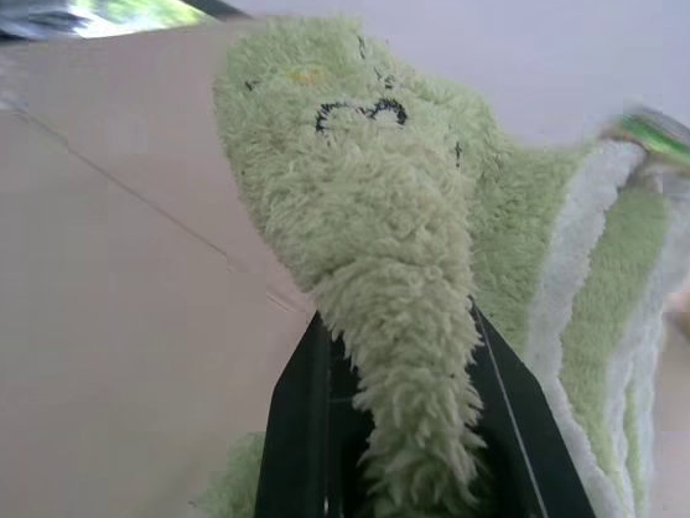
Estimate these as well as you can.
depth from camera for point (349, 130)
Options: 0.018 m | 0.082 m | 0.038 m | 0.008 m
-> 0.082 m
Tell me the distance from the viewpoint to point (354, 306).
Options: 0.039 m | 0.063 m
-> 0.063 m
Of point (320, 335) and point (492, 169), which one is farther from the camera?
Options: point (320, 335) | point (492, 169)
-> point (492, 169)
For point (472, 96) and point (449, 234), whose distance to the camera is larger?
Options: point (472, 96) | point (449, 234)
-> point (472, 96)
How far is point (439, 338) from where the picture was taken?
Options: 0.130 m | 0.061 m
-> 0.061 m
